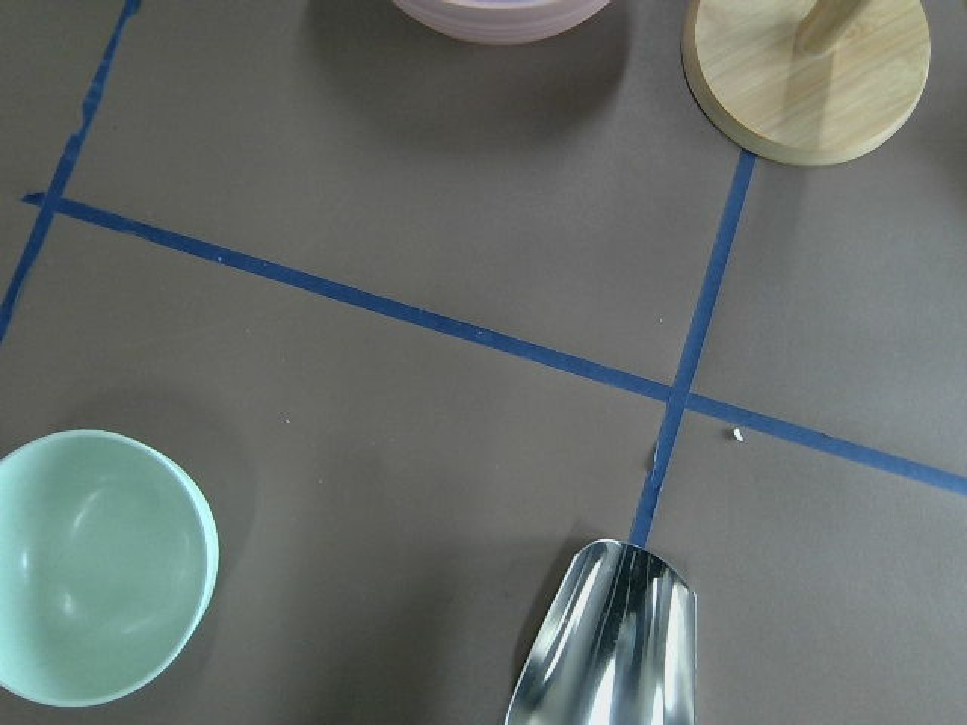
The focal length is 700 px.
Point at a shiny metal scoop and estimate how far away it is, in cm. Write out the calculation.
Location: (612, 656)
Endpoints: (540, 632), (694, 632)
Size in pixels = 694 − 540 = 154 px
True size ≈ 8.7 cm
Distance from the camera = focal length × true size ÷ size in pixels = 700 × 8.7 ÷ 154 = 39.5 cm
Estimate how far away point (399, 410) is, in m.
0.411
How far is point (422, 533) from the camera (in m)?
0.402
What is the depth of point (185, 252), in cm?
42.3
